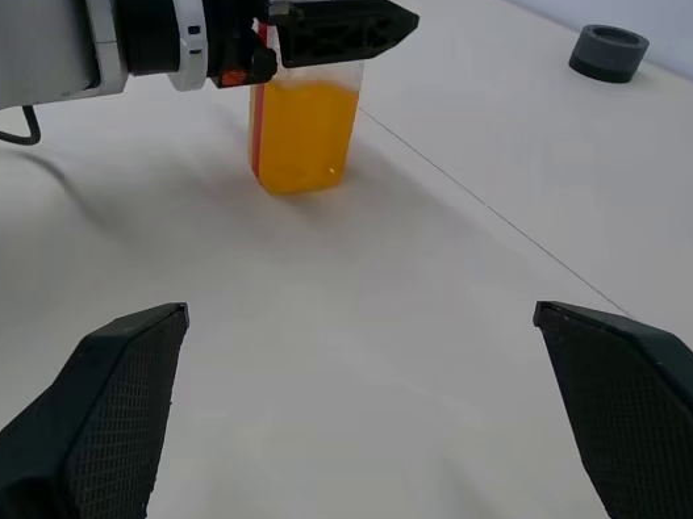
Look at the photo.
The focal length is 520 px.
For the log: distance between pixel 157,210 and the drink at 305,132? Tell me briefly.
=> I'd say 9.3 centimeters.
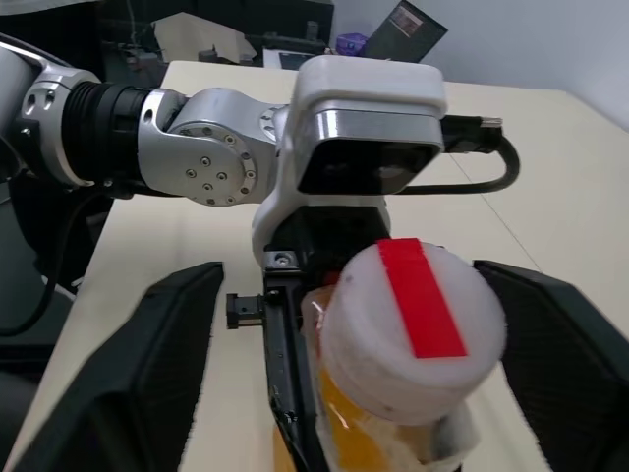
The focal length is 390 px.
For the log: distance between pixel 501,232 and pixel 164,191? Tell me briefly.
=> I'd say 33.3 centimeters.
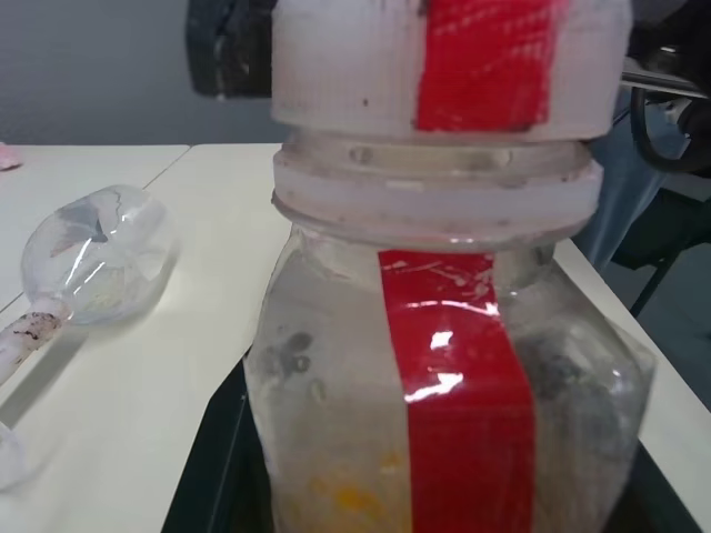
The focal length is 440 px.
For the log: distance between pixel 18,451 and pixel 106,233? Tell me briefly.
=> I'd say 13.4 centimeters.
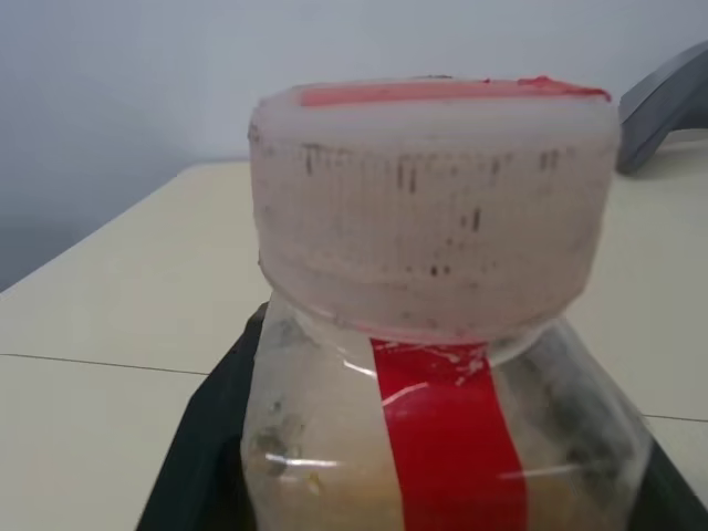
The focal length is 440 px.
For the log: distance between pixel 381,184 and pixel 146,368? Tell me briefly.
=> I'd say 24.5 centimeters.
